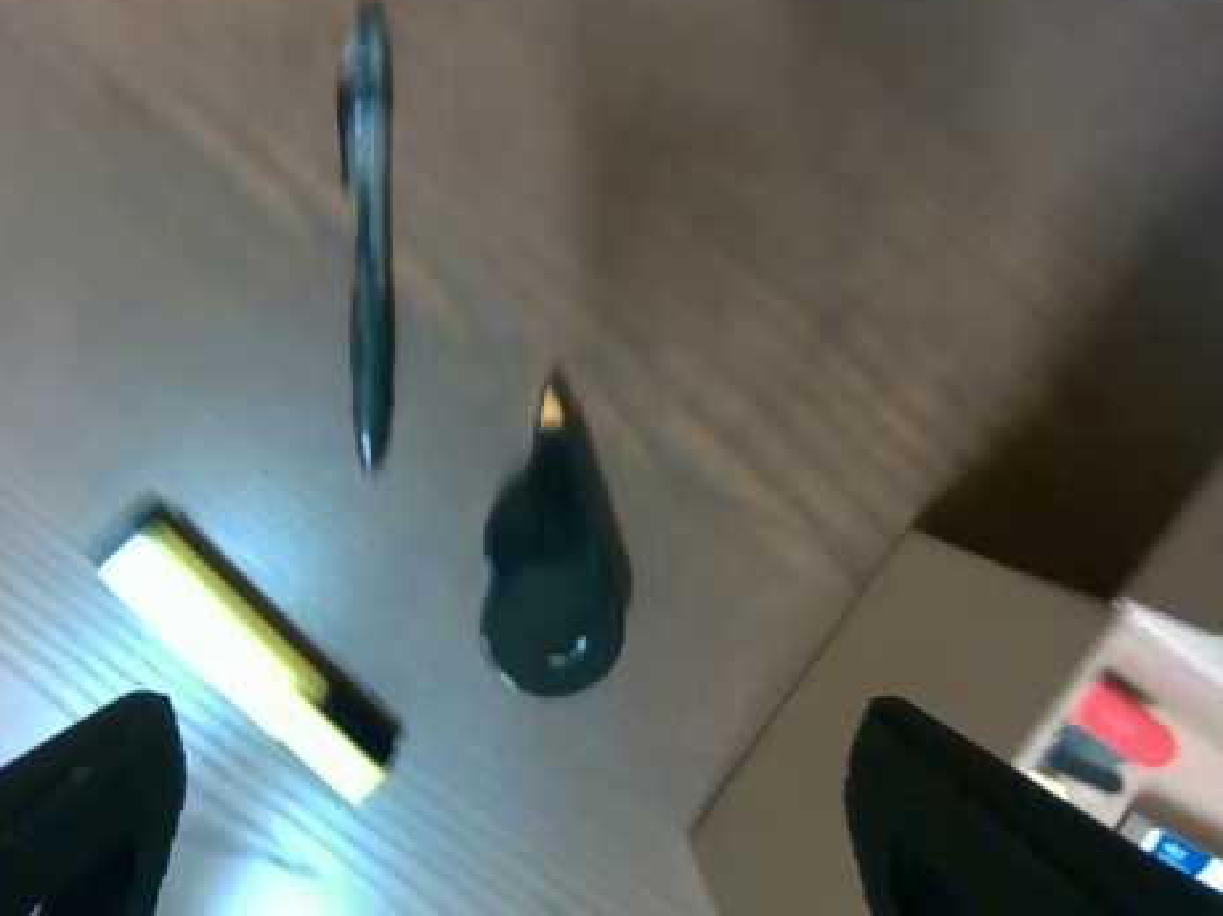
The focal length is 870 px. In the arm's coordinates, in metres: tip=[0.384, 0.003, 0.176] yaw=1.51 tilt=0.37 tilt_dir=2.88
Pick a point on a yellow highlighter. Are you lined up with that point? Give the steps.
Yellow highlighter: pixel (210, 614)
Spot straight below the gripper: (462, 486)
Error right in the image: about -0.079 m
Error up in the image: about -0.039 m
Image right, in the arm's axes = (cos(yaw), sin(yaw)) = (cos(1.51), sin(1.51)) = (0.061, 0.998)
Image up, in the arm's axes = (-sin(yaw), cos(yaw)) = (-0.998, 0.061)
Move = error right * image right + error up * image up = -0.079 * (0.061, 0.998) + (-0.039) * (-0.998, 0.061) = (0.034, -0.081) m
Target = tip + move = (0.384, 0.003) + (0.034, -0.081) = (0.418, -0.078) m
Length of the move = sqrt(0.034^2 + (-0.081)^2) = 0.088 m
Lined up (within 0.02 m)? 0.088 >= 0.02, so no
